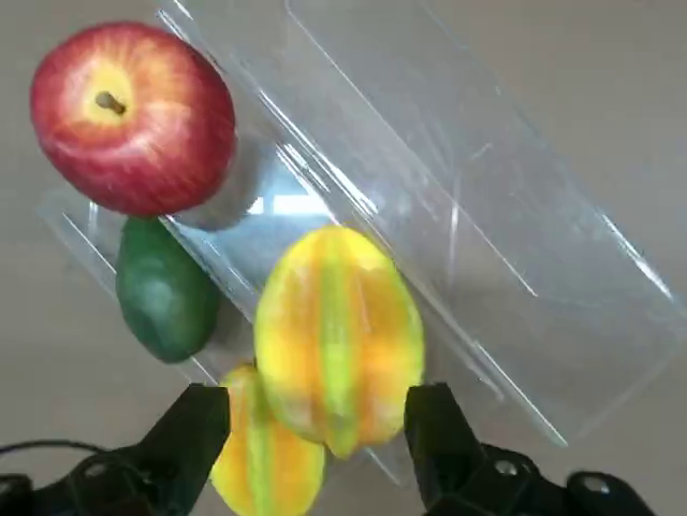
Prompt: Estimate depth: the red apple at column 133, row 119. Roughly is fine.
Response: around 154 millimeters

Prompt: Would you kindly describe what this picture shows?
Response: A black two-fingered gripper is over two yellow star fruits, with a red apple, a smooth dark green fruit and a clear plastic stand on a plain greyish-brown surface.

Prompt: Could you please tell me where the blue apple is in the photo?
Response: The apple is actually red, and it is at the upper left of the photo.

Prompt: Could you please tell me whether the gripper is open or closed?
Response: It is open.

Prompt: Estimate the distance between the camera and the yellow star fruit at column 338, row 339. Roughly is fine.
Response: around 167 millimeters

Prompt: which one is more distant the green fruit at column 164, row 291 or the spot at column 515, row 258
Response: the spot at column 515, row 258

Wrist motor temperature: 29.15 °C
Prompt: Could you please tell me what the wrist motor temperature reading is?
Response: 29.15 °C

